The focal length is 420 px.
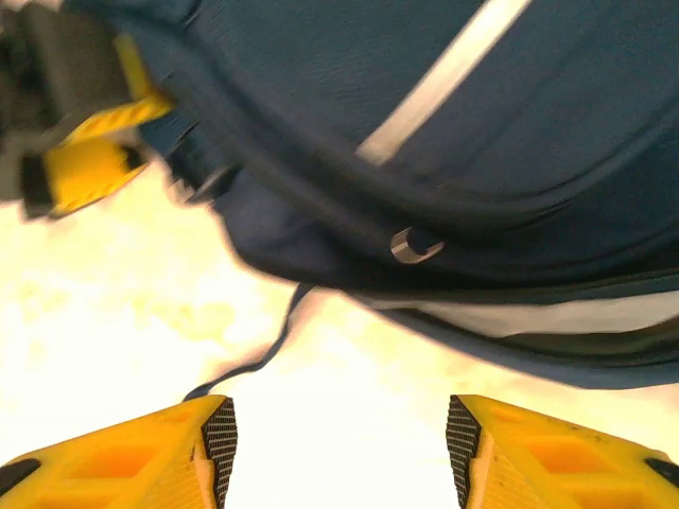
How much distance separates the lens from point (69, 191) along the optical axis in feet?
0.806

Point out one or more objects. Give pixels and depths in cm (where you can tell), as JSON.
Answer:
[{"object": "metal zipper ring", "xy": [413, 246]}, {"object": "thin strap", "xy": [249, 366], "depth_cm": 24.4}]

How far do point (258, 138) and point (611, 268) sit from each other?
5.09 inches

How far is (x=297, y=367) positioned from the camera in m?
0.237

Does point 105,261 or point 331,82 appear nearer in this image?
point 331,82

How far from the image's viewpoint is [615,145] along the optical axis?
12.3 cm

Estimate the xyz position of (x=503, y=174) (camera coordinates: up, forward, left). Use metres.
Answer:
(0.027, 0.132, -0.052)

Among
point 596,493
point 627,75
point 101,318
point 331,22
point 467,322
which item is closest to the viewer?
point 596,493

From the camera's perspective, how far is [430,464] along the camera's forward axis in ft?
0.693

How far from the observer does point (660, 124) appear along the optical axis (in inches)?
4.68

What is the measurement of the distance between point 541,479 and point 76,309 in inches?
12.10

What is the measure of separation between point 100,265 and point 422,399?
22.9 centimetres

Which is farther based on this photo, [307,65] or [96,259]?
[96,259]

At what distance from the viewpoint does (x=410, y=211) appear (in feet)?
0.473

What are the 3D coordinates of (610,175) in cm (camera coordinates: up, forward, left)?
(2.6, 12.7, -8.3)

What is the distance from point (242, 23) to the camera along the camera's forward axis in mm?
147

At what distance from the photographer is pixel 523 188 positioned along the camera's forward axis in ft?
0.431

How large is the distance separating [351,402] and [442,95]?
16.3 centimetres
